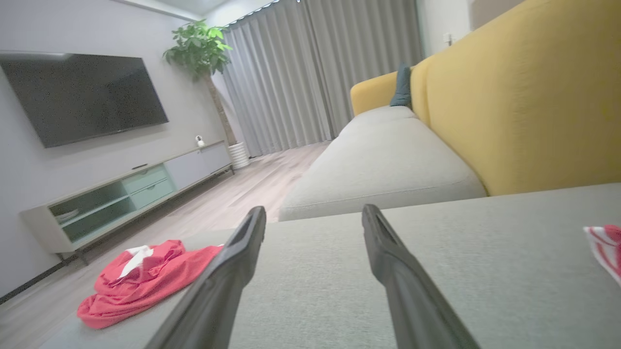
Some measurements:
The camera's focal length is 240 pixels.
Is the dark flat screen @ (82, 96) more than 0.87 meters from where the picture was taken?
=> yep
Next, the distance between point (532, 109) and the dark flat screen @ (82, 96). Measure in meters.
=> 2.96
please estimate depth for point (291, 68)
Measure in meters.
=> 3.61
